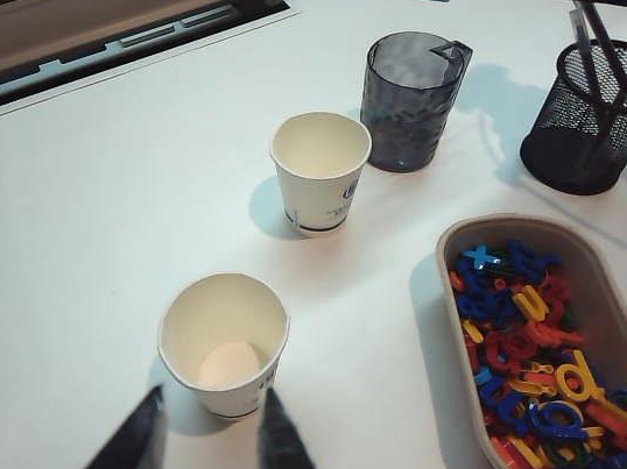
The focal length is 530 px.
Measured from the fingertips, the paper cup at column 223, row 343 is 0.287 meters away.
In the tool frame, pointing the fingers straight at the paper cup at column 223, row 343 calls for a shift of 0.022 meters to the left and 0.193 meters down.
